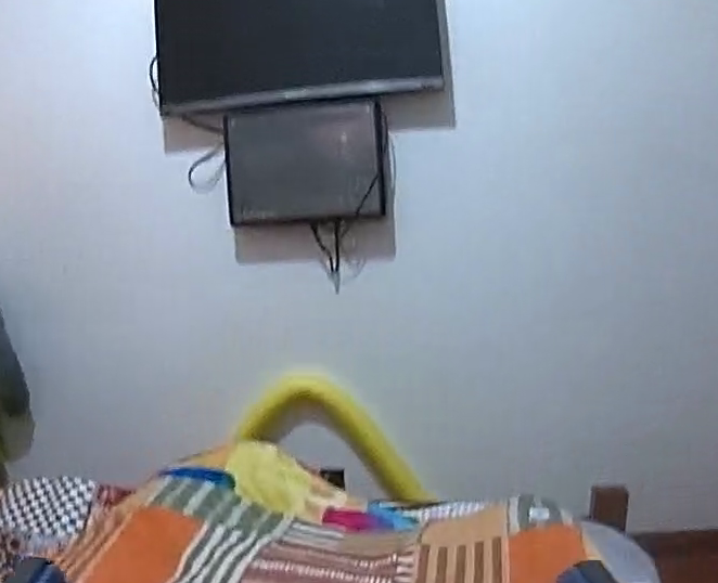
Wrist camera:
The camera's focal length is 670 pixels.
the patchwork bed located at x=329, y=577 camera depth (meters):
0.76
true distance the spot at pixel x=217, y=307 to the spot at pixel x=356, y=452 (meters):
0.55
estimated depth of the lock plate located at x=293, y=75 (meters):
not found
